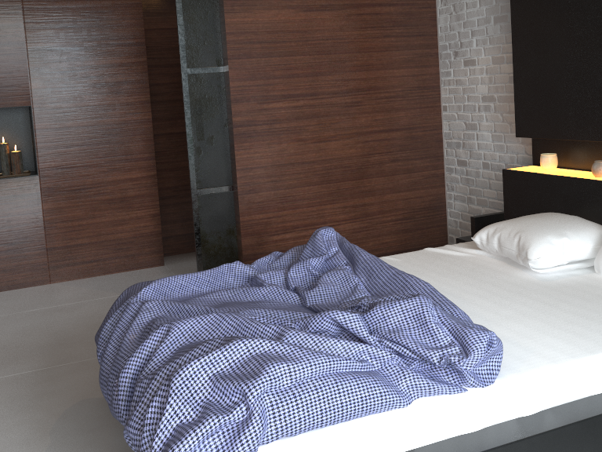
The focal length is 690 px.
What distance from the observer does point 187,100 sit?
4.11 metres

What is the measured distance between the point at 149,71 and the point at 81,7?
76 cm

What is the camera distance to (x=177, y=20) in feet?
13.1

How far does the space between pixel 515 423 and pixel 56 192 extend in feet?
12.7

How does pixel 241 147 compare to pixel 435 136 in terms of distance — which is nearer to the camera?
pixel 241 147

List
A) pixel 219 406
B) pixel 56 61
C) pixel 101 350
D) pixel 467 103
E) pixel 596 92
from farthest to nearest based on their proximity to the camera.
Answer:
1. pixel 56 61
2. pixel 467 103
3. pixel 596 92
4. pixel 101 350
5. pixel 219 406

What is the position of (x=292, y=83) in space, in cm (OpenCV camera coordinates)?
(-5, -89, 427)

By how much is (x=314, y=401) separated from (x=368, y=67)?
310 centimetres

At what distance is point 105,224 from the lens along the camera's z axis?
5.15 metres

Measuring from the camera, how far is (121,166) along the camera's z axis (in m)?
5.13

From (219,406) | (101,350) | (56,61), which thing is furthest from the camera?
(56,61)

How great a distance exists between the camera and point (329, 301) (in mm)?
2562

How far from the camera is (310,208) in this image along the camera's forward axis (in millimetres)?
4451

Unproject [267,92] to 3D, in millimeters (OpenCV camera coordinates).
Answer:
(-205, -823, 4212)

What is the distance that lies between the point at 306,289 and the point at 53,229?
2.92 metres

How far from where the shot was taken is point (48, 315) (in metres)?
4.32

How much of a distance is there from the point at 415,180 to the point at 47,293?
8.72 ft

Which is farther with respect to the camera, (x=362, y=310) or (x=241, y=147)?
(x=241, y=147)

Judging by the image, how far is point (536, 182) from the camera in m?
3.61

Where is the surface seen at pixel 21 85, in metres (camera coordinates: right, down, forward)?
(-1.97, -0.99, 4.75)

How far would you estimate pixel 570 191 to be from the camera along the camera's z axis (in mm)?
3414

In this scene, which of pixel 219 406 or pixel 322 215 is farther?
pixel 322 215

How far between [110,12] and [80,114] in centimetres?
78
